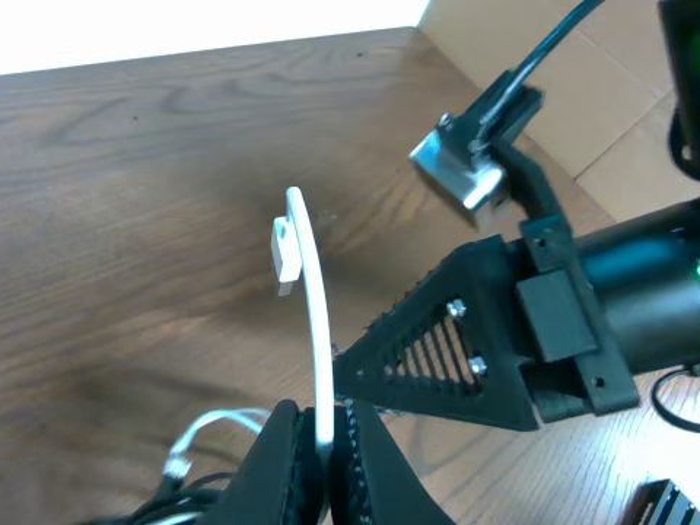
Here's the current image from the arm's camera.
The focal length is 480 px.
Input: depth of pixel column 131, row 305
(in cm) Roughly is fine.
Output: 40
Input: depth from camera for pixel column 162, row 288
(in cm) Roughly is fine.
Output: 42
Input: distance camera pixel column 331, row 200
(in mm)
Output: 567
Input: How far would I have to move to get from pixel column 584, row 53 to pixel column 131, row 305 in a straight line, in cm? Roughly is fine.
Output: 74
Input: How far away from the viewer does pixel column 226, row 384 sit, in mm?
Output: 396
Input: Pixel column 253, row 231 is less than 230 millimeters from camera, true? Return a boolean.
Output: False
